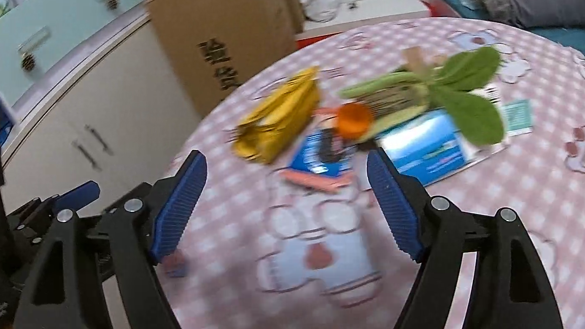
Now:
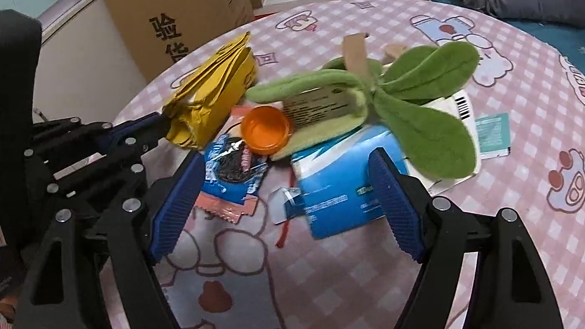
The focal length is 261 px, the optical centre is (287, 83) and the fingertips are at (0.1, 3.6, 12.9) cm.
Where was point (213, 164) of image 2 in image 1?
[314, 150]
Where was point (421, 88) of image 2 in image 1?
[463, 81]
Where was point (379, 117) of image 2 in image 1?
[437, 103]
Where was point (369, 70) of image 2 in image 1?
[426, 71]
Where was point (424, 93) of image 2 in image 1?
[465, 86]
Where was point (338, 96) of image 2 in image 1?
[405, 93]
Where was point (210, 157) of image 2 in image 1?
[308, 145]
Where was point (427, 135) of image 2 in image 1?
[471, 113]
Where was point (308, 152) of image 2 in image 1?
[386, 134]
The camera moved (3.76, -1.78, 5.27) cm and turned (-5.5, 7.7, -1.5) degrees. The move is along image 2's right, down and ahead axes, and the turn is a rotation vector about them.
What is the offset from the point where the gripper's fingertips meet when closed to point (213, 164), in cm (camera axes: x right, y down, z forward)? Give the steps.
Match in image 1: (314, 150)
Lens distortion: too large to triangulate
Estimated depth ~ 15.4 cm
Right of the camera ~ -4.6 cm
Down from the camera ~ 5.1 cm
Offset = (right, down, depth) - fingertips = (-4.6, 5.1, 15.4) - (0.1, 3.6, 12.9) = (-4.7, 1.5, 2.5) cm
Between the fingers? no
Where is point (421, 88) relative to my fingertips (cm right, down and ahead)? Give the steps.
Match in image 1: (463, 81)
Lens distortion: large, but it has little effect on this depth
Without the rotation = (463, 81) rotated by (5.5, -7.7, 1.5) degrees = (417, 61)
Shift in y = 61 - 88 = -27 px
Pixels from centre = 61 - 83 = -22 px
Depth = (focal length * move down - pixels from centre * move ahead) / shift = (261 * (-1.78) - (-22) * 5.27) / (-27) = (-464.58 - (-115.94)) / (-27) = -348.64 / (-27) = 12.9 cm
Right of the camera ~ 7.3 cm
Down from the camera ~ 0.3 cm
Offset = (right, down, depth) - fingertips = (7.3, 0.3, 12.9) - (0.1, 3.6, 12.9) = (7.2, -3.3, 0.0) cm
Between the fingers? no
